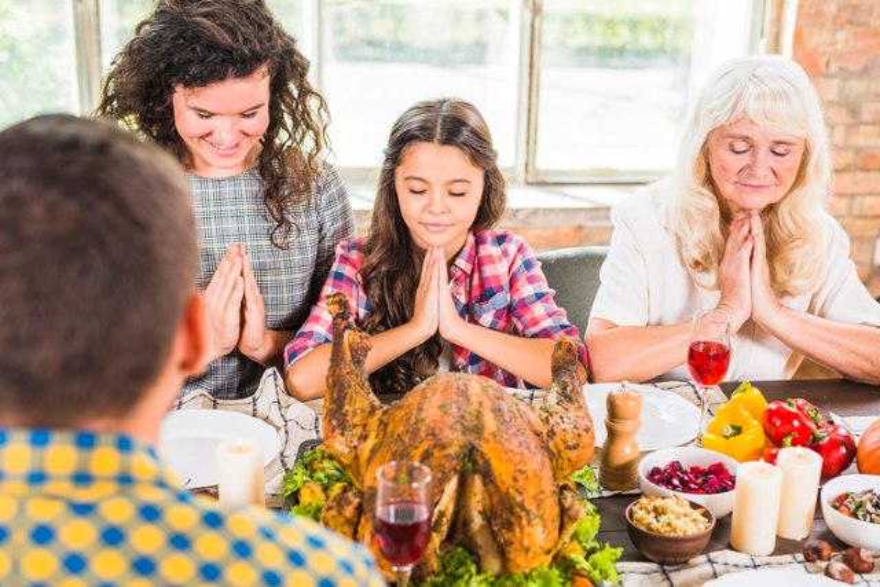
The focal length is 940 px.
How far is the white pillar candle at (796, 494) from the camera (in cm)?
156.8
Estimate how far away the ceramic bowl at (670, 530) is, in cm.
146.1
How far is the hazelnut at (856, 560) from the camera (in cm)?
146.1
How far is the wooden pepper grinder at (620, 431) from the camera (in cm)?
170.4
